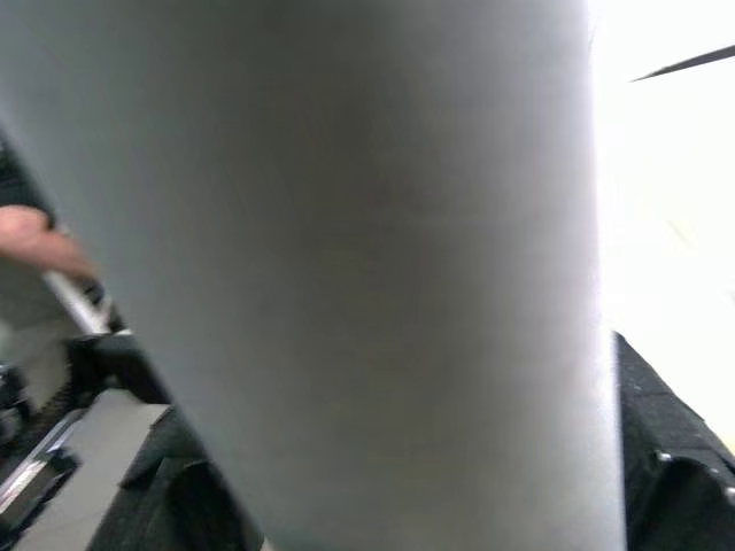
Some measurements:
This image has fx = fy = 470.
Input: How much distance lies between the leg @ column 368, row 277 and the spot at pixel column 48, row 111, point to point? Tell me briefly.
Output: Approximately 1.1 inches.
Input: Judge whether the leg @ column 368, row 277 lies more than 0.6 inches away from the camera.
Output: yes
Input: how far away is the spot at pixel column 280, row 115 from the camera in this shot
Answer in a sentence.
Output: It's roughly 1.3 inches from the lens.
Input: How far does the spot at pixel column 495, row 308 sit from the spot at pixel column 146, row 211? Tell me briefly.
Output: About 1.2 inches apart.
Input: Tell me the distance between the camera and the spot at pixel column 146, row 211. Tell me briefly.
Output: Roughly 1.5 inches from the viewpoint.
Input: What's the depth to the spot at pixel column 148, row 52? Tell me briefly.
Output: Somewhere near 1.3 inches.
Input: What's the depth to the spot at pixel column 495, row 308? Tell me briefly.
Output: Approximately 1.6 inches.
